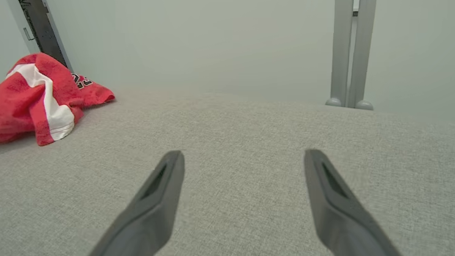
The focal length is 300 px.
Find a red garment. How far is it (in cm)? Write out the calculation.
Location: (35, 102)
Edge pixels: (4, 80), (62, 137)
Size in pixels = √((62 − 4)² + (137 − 80)²) = 81 px
Physical size ≈ 11.6 cm
Depth = focal length × physical size / size in pixels = 300 × 11.6 / 81 = 43.0 cm
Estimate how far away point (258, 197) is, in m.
0.27
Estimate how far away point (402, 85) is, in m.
0.65
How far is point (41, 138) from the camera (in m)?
0.41
